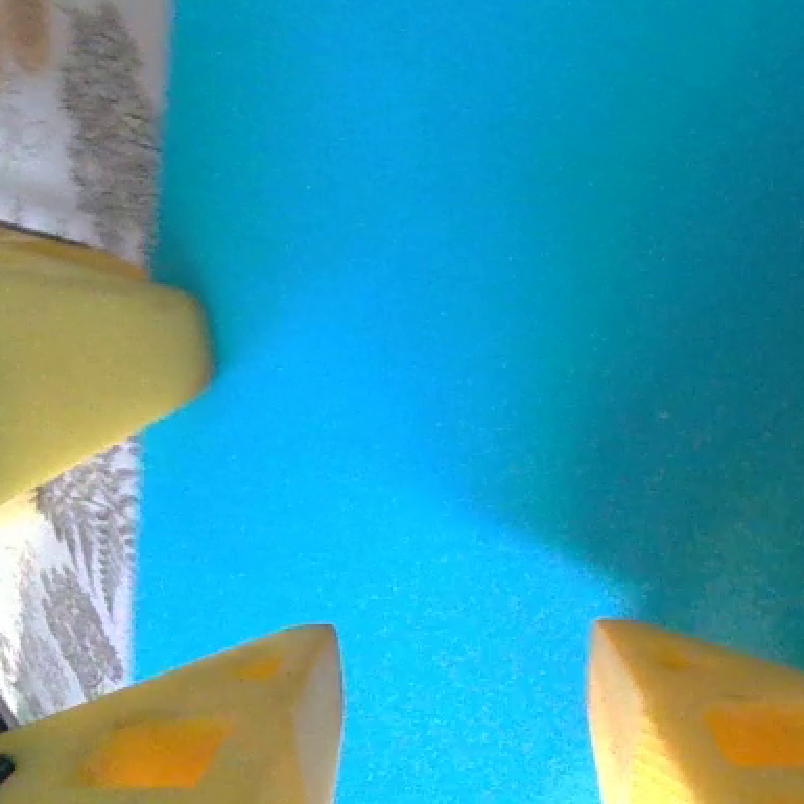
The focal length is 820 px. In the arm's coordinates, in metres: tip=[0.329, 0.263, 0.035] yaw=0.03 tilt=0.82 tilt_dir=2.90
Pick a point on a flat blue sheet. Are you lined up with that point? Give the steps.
Flat blue sheet: pixel (573, 166)
Going straight down, the gripper lands at: (537, 619)
Offset right in the image ~ 0.003 m
Offset up in the image ~ 0.055 m
Image right, in the arm's axes = (cos(yaw), sin(yaw)) = (cos(0.03), sin(0.03)) = (1.000, 0.030)
Image up, in the arm's axes = (-sin(yaw), cos(yaw)) = (-0.030, 1.000)
Move = offset right * image right + offset up * image up = 0.003 * (1.000, 0.030) + 0.055 * (-0.030, 1.000) = (0.001, 0.055) m
New position = tip + move = (0.329, 0.263) + (0.001, 0.055) = (0.330, 0.318) m
Distance to move = sqrt(0.001**2 + 0.055**2) = 0.055 m
Lined up (within 0.02 m)? 0.055 >= 0.02, so no
